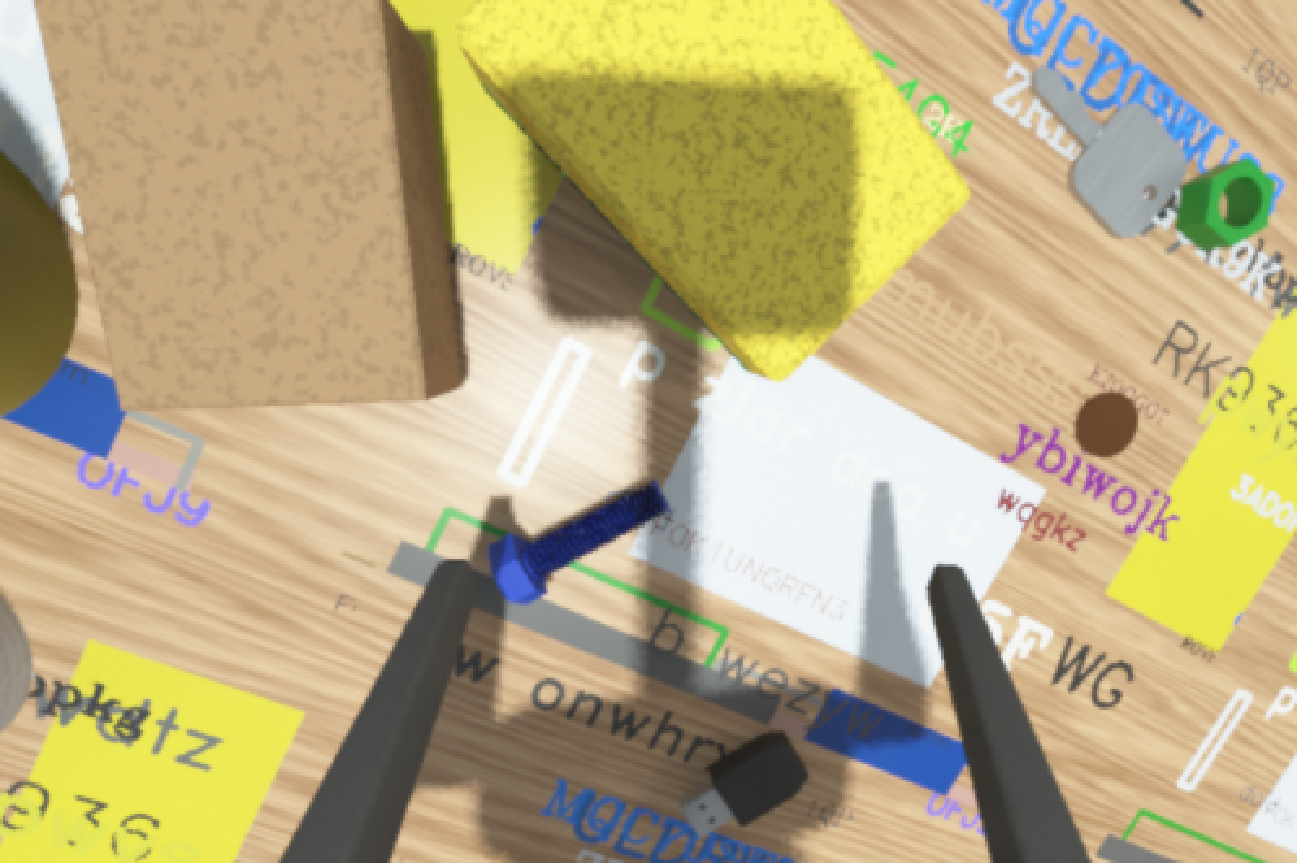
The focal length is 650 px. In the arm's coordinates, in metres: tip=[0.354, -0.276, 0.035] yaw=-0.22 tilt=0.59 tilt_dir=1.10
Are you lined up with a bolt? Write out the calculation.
Bolt: at (570, 544)
Where the gripper would land: (681, 515)
Offset right in the image ≈ -0.029 m
Offset up in the image ≈ -0.003 m
Image right, in the arm's axes = (cos(yaw), sin(yaw)) = (cos(-0.22), sin(-0.22)) = (0.976, -0.218)
Image up, in the arm's axes = (-sin(yaw), cos(yaw)) = (0.218, 0.976)
Move = offset right · image right + offset up · image up = -0.029 · (0.976, -0.218) + (-0.003) · (0.218, 0.976) = (-0.029, 0.003) m
Target = tip + move = (0.354, -0.276) + (-0.029, 0.003) = (0.325, -0.273) m
Length of the move = √((-0.029)² + 0.003²) = 0.029 m
Lined up (within 0.02 m)? 0.029 ≥ 0.02, so no
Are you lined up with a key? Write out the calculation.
Key: at (1113, 157)
Where the gripper would land: (681, 515)
Offset right in the image ≈ 0.113 m
Offset up in the image ≈ 0.094 m
Image right, in the arm's axes = (cos(yaw), sin(yaw)) = (cos(-0.22), sin(-0.22)) = (0.976, -0.218)
Image up, in the arm's axes = (-sin(yaw), cos(yaw)) = (0.218, 0.976)
Move = offset right · image right + offset up · image up = 0.113 · (0.976, -0.218) + 0.094 · (0.218, 0.976) = (0.131, 0.067) m
Target = tip + move = (0.354, -0.276) + (0.131, 0.067) = (0.485, -0.209) m
Length of the move = √(0.131² + 0.067²) = 0.147 m
Lined up (within 0.02 m)? 0.147 ≥ 0.02, so no
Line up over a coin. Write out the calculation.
Coin: at (1105, 425)
Where the gripper would land: (681, 515)
Offset right in the image ≈ 0.122 m
Offset up in the image ≈ 0.023 m
Image right, in the arm's axes = (cos(yaw), sin(yaw)) = (cos(-0.22), sin(-0.22)) = (0.976, -0.218)
Image up, in the arm's axes = (-sin(yaw), cos(yaw)) = (0.218, 0.976)
Move = offset right · image right + offset up · image up = 0.122 · (0.976, -0.218) + 0.023 · (0.218, 0.976) = (0.124, -0.004) m
Target = tip + move = (0.354, -0.276) + (0.124, -0.004) = (0.478, -0.280) m
Length of the move = √(0.124² + (-0.004)²) = 0.124 m
Lined up to begin with (within 0.02 m)? 0.124 ≥ 0.02, so no
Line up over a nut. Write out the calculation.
Nut: at (1241, 204)
Where the gripper would land: (681, 515)
Offset right in the image ≈ 0.153 m
Offset up in the image ≈ 0.084 m
Image right, in the arm's axes = (cos(yaw), sin(yaw)) = (cos(-0.22), sin(-0.22)) = (0.976, -0.218)
Image up, in the arm's axes = (-sin(yaw), cos(yaw)) = (0.218, 0.976)
Move = offset right · image right + offset up · image up = 0.153 · (0.976, -0.218) + 0.084 · (0.218, 0.976) = (0.168, 0.049) m
Target = tip + move = (0.354, -0.276) + (0.168, 0.049) = (0.522, -0.227) m
Length of the move = √(0.168² + 0.049²) = 0.175 m
Lined up to begin with (within 0.02 m)? 0.175 ≥ 0.02, so no
